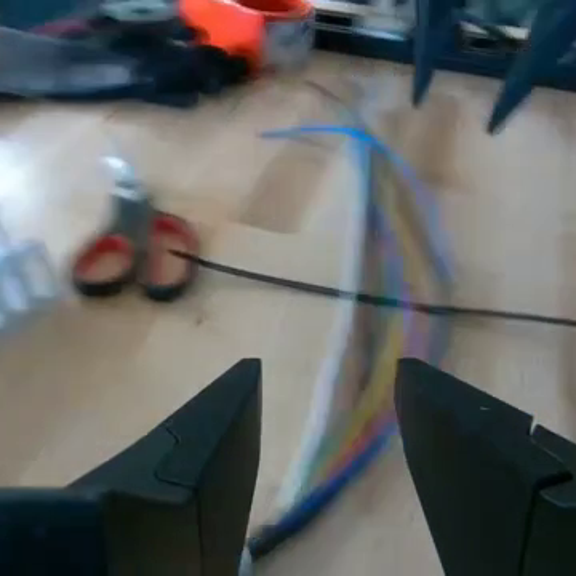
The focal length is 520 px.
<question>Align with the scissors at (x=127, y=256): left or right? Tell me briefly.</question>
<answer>Going by the photo, left.</answer>
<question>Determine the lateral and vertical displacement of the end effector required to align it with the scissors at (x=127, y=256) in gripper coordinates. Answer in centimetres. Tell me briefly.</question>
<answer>Go 10.1 centimetres to the left and 2.9 centimetres down.</answer>
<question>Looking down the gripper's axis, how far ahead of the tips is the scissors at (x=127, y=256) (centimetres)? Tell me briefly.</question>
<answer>19.9 centimetres in the pointing direction.</answer>
